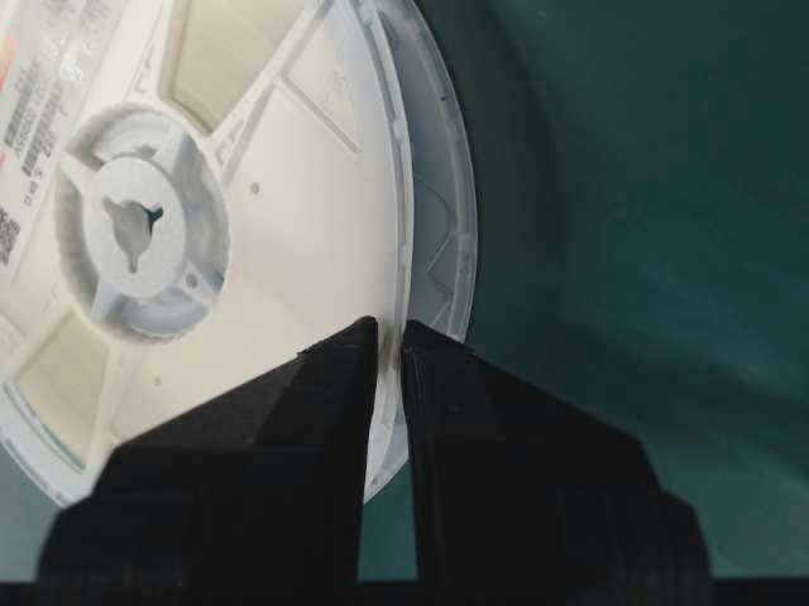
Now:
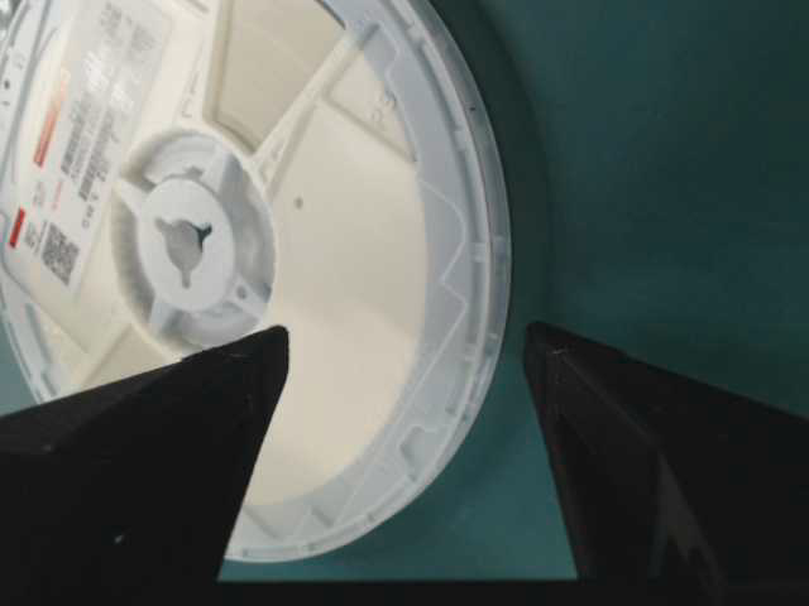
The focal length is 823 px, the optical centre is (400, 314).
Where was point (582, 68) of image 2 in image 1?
[717, 173]
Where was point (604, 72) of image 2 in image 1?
[745, 180]
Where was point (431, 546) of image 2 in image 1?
out of view
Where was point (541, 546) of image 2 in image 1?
out of view
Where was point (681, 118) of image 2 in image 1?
out of view
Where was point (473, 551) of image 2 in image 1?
out of view
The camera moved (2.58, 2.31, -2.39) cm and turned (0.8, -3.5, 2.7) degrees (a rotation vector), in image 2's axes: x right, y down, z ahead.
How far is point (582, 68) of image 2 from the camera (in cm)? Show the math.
Match in image 1: (717, 173)
Lens distortion: small
With the camera's turn undone = (717, 173) rotated by (-0.8, 3.5, -2.7) degrees = (768, 165)
Parallax in x = 768 - 582 = 186 px
Pixels from centre = 768 - 400 = 368 px
Depth = (focal length × move right - pixels from centre × move ahead) / parallax = (823 × 2.58 - 368 × (-2.39)) / 186 = (2123.34 - (-879.52)) / 186 = 3002.86 / 186 = 16.1 cm
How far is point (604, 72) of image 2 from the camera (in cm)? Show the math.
Match in image 1: (745, 180)
Lens distortion: small
With the camera's turn undone = (745, 180) rotated by (-0.8, 3.5, -2.7) degrees = (798, 170)
Parallax in x = 798 - 604 = 194 px
Pixels from centre = 798 - 400 = 398 px
Depth = (focal length × move right - pixels from centre × move ahead) / parallax = (823 × 2.58 - 398 × (-2.39)) / 194 = (2123.34 - (-951.22)) / 194 = 3074.56 / 194 = 15.8 cm
